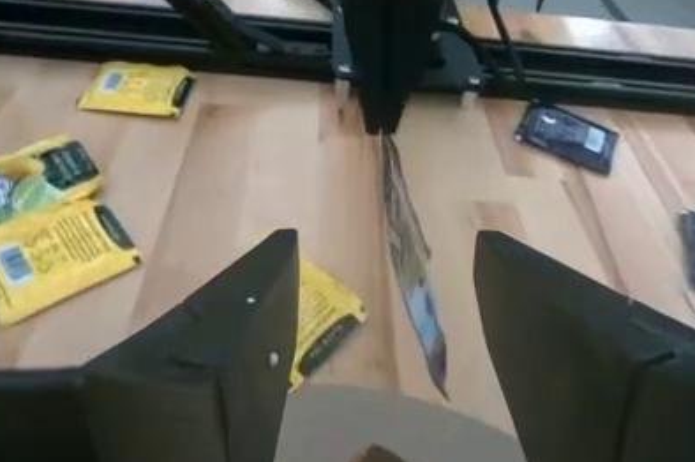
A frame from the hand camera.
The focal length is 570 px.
**Determine if the end effector, advanced 0.45 metres along its pointing direction, would still be short of the yellow sachet @ (x=59, y=249). Answer yes or no.**
No

**If you want to line up with the yellow sachet @ (x=59, y=249), is it a left or a right move? Reply in plain English.**
Pretty sure it's left.

